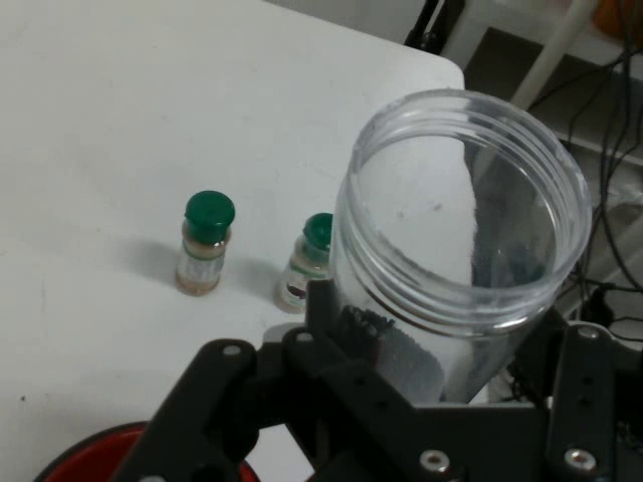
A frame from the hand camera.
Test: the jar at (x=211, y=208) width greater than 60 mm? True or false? False.
